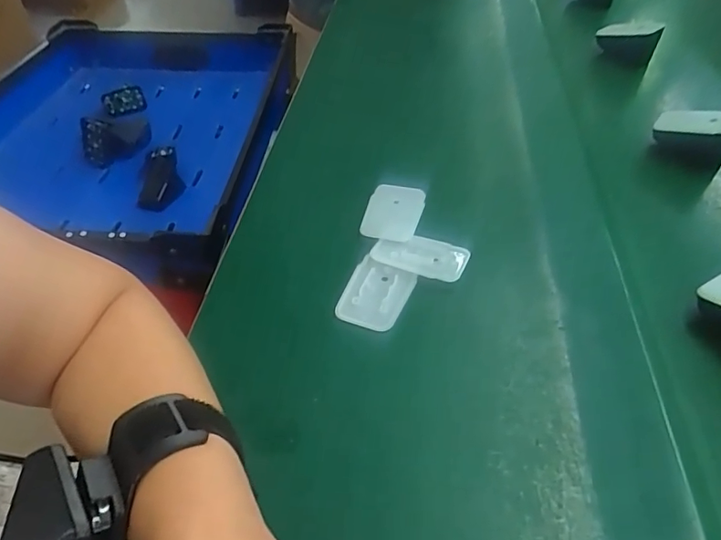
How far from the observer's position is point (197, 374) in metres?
0.279

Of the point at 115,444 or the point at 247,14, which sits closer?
the point at 115,444

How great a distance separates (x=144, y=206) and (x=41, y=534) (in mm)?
571

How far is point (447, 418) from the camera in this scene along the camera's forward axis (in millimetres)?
296

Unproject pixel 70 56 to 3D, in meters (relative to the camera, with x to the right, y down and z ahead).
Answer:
(-0.544, -0.402, 0.954)

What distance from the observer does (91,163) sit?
2.526ft

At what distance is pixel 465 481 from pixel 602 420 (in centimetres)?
8.7

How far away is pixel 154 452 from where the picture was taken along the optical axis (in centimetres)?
20.6

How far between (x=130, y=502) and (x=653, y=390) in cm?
27.8

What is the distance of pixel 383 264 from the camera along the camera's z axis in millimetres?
373

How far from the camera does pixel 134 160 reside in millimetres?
753

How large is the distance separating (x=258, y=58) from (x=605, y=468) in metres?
0.903

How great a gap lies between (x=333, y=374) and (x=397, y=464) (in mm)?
69

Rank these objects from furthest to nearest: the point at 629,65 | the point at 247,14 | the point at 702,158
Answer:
the point at 247,14
the point at 629,65
the point at 702,158

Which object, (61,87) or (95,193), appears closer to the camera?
(95,193)

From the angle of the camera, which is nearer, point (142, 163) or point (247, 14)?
point (142, 163)

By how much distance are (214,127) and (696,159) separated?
0.702 metres

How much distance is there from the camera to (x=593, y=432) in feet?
0.924

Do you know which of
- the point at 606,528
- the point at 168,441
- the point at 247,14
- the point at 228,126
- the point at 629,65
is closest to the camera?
the point at 168,441

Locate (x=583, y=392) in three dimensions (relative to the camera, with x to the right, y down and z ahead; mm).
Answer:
(131, 72, 299)

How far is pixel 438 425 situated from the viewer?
29.3cm

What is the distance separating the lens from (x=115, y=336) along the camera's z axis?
266 millimetres

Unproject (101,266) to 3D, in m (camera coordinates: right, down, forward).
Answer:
(-0.146, -0.002, 0.287)
